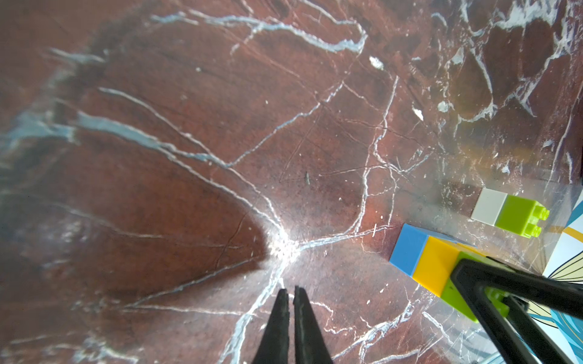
Measured along its longest side, the blue brick at pixel 411,240 is about 3.2 centimeters.
Between the yellow brick at pixel 436,264 and the blue brick at pixel 411,240, the distance is 2.0 centimeters.
Tip to tip, the yellow brick at pixel 436,264 measures about 3.5 centimeters.
